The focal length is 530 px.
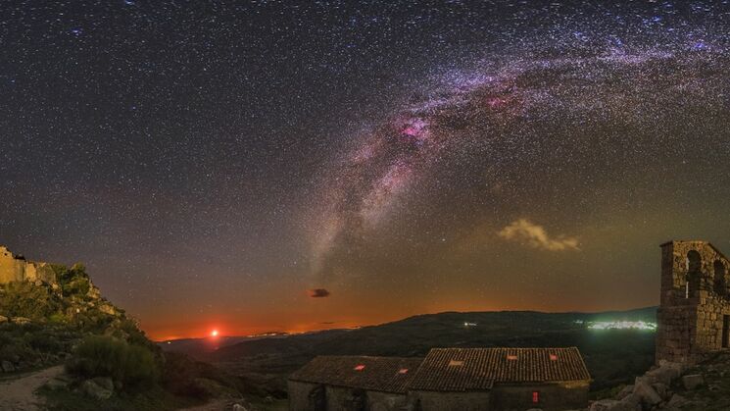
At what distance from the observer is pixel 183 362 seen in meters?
44.3

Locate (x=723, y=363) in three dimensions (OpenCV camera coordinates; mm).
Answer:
(13702, 6027, 20422)

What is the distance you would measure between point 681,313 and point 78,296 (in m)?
45.3

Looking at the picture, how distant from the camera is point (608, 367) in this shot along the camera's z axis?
230ft

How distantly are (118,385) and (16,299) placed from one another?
1795cm

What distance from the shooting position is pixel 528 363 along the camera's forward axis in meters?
36.1

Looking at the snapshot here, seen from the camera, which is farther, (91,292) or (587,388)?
(91,292)

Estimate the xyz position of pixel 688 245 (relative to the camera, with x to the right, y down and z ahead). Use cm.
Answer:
(1433, 178, 2369)

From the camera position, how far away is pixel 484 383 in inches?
1303

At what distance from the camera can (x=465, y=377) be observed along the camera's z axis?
3444 cm

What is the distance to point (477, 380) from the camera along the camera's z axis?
1324 inches

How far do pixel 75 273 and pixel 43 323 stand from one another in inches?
657

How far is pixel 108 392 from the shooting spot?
2483 centimetres

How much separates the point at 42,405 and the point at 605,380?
58634mm

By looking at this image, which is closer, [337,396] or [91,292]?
[337,396]

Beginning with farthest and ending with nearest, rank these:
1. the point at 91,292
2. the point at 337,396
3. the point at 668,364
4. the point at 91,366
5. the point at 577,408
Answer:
the point at 91,292, the point at 337,396, the point at 577,408, the point at 91,366, the point at 668,364

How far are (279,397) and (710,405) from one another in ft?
141

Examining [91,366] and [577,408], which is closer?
[91,366]

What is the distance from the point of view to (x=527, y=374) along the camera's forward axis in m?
34.2

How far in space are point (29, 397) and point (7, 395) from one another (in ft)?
2.56

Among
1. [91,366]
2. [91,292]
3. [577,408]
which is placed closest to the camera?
[91,366]

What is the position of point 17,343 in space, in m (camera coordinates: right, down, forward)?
(-17.50, 6.95, 26.89)

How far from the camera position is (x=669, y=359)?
2280 cm
